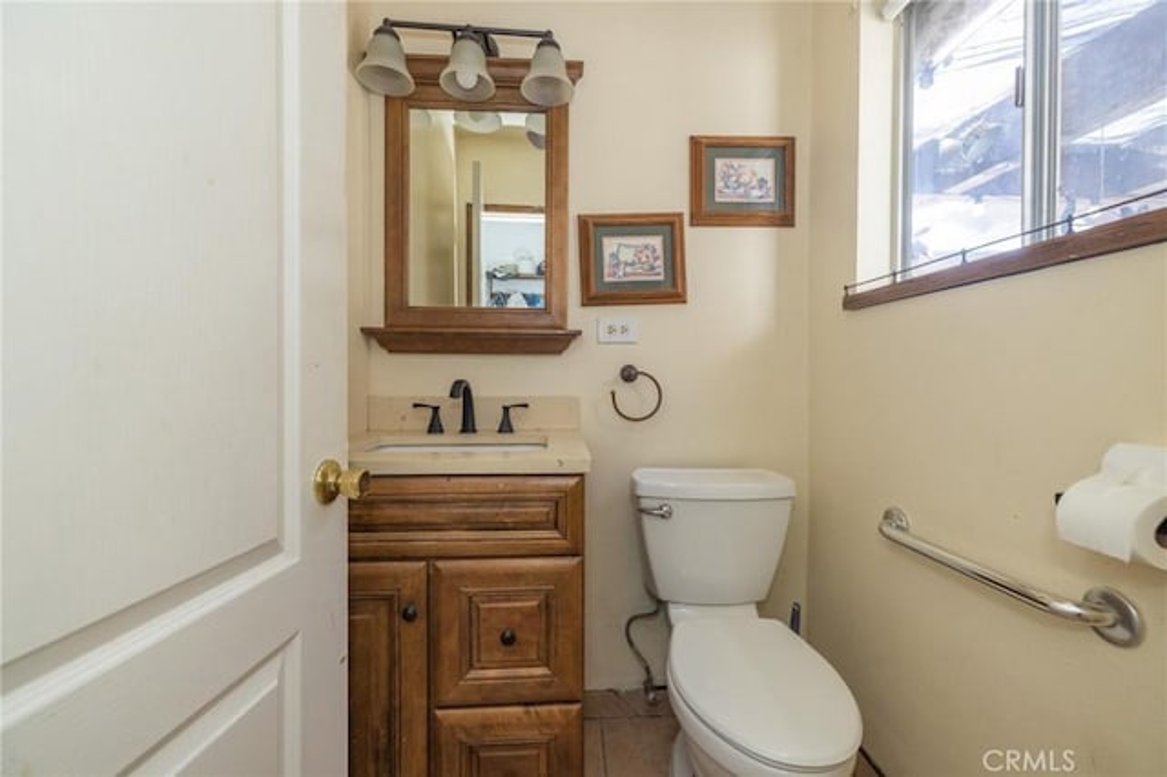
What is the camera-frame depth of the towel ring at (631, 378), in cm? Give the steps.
Edges: (635, 365), (635, 422)
Actual span across the view ≈ 18.3 cm
Apparent span = 422 − 365 = 57 px
Focal length ≈ 460 px
Distance = focal length × actual span / apparent span = 460 × 18.3 / 57 = 147.7 cm
